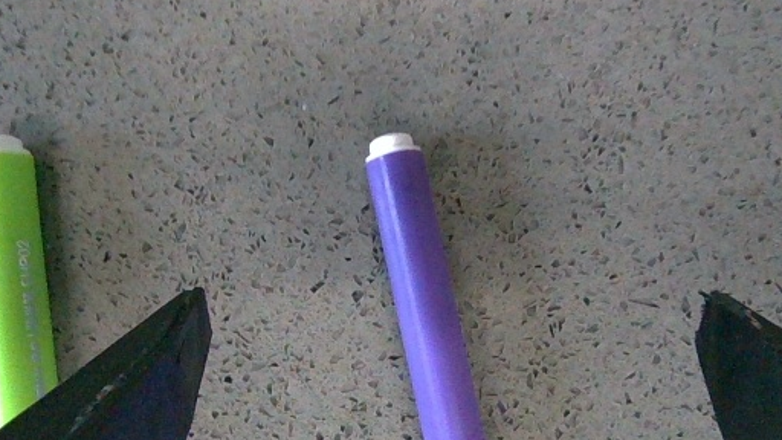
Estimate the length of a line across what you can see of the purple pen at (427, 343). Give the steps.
Actual size ≈ 1.4 cm
Endpoints: (405, 348), (461, 336)
Size in the image = √((461 − 405)² + (348 − 336)²) = 57 px
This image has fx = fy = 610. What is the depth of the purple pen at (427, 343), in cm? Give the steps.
Depth = focal length × actual size ÷ size in the image = 610 × 1.4 ÷ 57 = 15.0 cm
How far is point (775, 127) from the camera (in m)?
0.171
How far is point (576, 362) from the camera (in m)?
0.160
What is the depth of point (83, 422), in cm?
6.8
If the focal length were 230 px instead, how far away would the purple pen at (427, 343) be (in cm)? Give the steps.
Depth = focal length × actual size ÷ size in the image = 230 × 1.4 ÷ 57 = 5.6 cm
